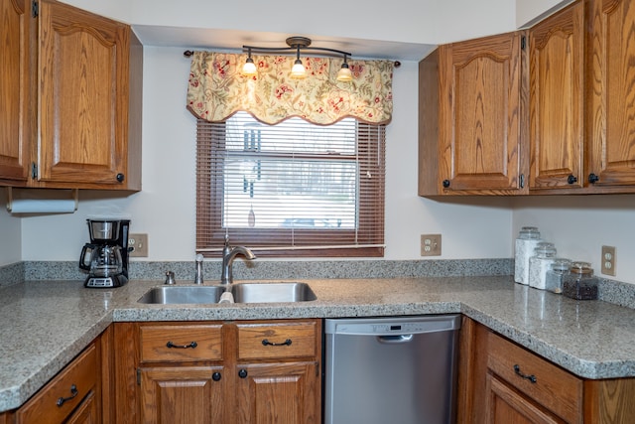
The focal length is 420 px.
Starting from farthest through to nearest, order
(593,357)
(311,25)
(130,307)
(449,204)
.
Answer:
(449,204) > (311,25) > (130,307) > (593,357)

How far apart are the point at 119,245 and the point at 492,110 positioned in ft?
5.96

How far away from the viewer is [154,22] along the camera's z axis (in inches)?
73.5

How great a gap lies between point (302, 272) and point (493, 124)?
3.75 feet

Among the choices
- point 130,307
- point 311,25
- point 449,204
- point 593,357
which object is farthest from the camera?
point 449,204

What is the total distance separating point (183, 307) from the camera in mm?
1583

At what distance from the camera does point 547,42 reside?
1700 millimetres

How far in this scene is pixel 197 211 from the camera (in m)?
2.13

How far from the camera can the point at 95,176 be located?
5.75ft

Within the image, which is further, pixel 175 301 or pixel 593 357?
pixel 175 301

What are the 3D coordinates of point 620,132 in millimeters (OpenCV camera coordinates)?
(975, -255, 1362)

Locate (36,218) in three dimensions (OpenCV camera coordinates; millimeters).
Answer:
(-1354, 33, 2039)

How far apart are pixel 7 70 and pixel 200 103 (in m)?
0.80

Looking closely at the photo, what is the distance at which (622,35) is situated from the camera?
1.36 meters

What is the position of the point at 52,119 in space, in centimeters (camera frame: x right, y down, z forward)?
(-102, -36, 163)

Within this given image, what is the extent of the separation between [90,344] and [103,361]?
5.7 inches

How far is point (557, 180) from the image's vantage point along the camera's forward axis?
164cm

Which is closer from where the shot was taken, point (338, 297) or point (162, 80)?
point (338, 297)

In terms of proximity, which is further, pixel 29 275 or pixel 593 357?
pixel 29 275

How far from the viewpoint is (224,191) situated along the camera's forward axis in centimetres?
215

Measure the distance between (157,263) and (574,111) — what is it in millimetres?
1912

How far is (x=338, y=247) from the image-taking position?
7.30ft

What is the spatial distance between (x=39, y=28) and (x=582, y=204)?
2.34 metres
